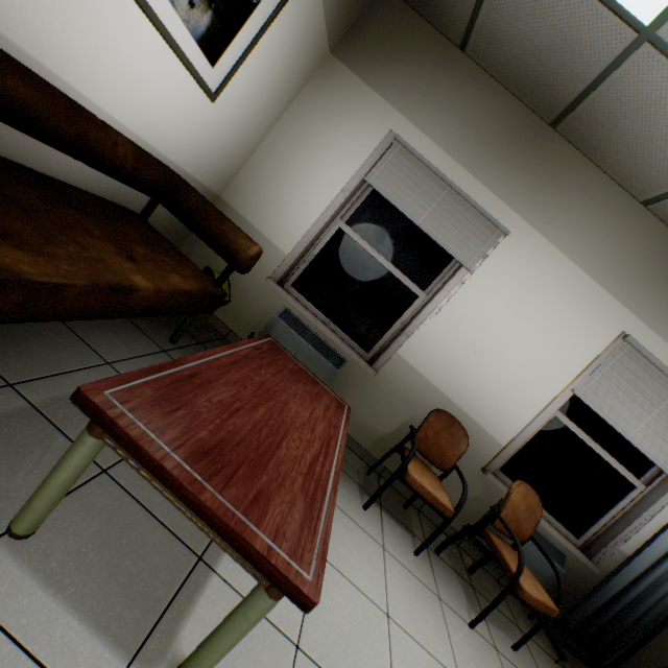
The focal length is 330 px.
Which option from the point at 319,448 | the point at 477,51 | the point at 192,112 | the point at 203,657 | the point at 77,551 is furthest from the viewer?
the point at 477,51

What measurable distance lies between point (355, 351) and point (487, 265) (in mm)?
1435

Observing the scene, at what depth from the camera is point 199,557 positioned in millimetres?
1285

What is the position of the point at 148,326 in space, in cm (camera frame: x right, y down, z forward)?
(-134, -6, 242)

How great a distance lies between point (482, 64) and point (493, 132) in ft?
1.76

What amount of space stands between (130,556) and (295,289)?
8.24ft

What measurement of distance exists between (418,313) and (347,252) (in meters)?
0.90

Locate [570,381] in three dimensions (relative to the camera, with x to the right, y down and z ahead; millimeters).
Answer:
(2126, 427, 3004)

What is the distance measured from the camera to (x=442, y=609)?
216cm

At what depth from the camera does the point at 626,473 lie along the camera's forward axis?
312 cm

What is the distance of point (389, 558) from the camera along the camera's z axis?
2201mm

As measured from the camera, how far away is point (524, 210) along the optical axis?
2.93 m

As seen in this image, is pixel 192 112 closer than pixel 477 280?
Yes

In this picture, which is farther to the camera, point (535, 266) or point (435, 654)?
point (535, 266)

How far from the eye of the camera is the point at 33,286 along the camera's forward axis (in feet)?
3.33

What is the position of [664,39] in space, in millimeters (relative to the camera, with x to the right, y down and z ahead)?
(1803, -1610, 1823)

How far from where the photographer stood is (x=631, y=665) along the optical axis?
120 inches

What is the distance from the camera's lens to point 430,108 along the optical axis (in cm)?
293

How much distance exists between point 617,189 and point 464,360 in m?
1.92

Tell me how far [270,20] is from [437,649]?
392cm

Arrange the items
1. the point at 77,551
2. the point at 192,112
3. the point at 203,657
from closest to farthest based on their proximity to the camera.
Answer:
the point at 203,657
the point at 77,551
the point at 192,112

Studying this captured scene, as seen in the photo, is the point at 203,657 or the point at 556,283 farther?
the point at 556,283

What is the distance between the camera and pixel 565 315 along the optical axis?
9.72 ft
